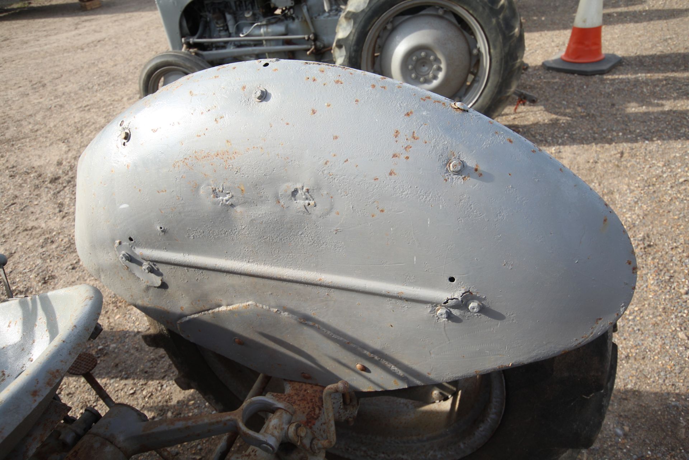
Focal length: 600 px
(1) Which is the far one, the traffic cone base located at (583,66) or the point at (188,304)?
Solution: traffic cone base located at (583,66)
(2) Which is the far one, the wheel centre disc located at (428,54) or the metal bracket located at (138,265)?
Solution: wheel centre disc
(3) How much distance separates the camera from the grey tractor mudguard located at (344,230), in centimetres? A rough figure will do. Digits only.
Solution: 117
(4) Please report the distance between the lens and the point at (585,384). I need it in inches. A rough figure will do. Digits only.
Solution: 51
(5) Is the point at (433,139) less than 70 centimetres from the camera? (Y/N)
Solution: N.
